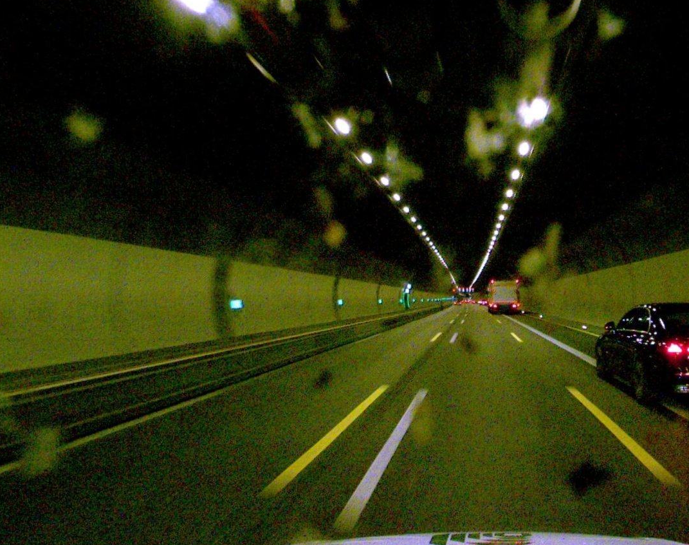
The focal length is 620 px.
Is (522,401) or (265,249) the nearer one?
(522,401)

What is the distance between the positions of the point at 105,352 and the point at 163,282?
396cm

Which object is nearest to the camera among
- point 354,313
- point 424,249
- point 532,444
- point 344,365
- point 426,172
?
point 532,444

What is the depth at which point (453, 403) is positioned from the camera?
29.1 feet

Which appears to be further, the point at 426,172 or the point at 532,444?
the point at 426,172

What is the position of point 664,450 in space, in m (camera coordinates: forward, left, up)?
(5.67, -3.19, -1.75)

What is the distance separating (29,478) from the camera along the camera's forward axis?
6.16 m

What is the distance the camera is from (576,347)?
60.0ft

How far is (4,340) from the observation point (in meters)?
14.7

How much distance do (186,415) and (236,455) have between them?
2653mm

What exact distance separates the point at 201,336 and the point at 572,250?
2211 cm

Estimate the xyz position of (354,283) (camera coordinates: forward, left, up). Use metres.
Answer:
(51.60, -1.28, -0.90)

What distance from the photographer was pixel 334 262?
140 ft

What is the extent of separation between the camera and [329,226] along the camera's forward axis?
35.3 metres

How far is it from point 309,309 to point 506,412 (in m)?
30.5

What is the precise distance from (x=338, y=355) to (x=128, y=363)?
512 centimetres

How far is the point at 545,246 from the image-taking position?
42950 mm

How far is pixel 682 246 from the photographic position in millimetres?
18129

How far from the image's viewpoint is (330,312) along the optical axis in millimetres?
43322

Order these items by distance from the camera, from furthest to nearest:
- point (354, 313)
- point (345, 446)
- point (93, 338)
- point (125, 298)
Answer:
1. point (354, 313)
2. point (125, 298)
3. point (93, 338)
4. point (345, 446)

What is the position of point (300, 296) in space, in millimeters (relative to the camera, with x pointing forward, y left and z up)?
(36642, 2112, -1345)

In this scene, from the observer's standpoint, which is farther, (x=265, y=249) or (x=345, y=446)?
(x=265, y=249)

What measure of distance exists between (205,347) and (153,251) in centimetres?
340
